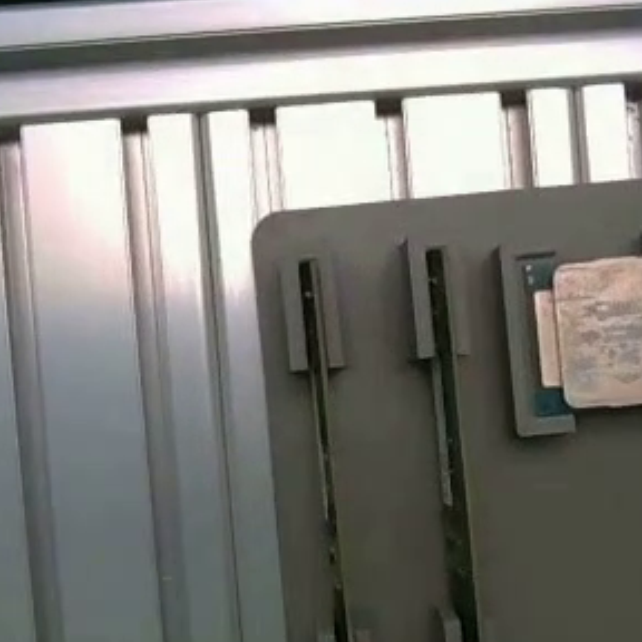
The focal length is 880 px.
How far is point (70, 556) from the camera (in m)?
0.277
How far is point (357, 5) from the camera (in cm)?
27.7
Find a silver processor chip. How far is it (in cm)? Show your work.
Location: (629, 313)
Endpoints: (622, 257), (634, 404)
Size in pixels = √((634 - 622)² + (404 - 257)²) = 147 px
True size ≈ 4.3 cm
Distance = focal length × true size / size in pixels = 880 × 4.3 / 147 = 25.7 cm
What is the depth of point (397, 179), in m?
0.279
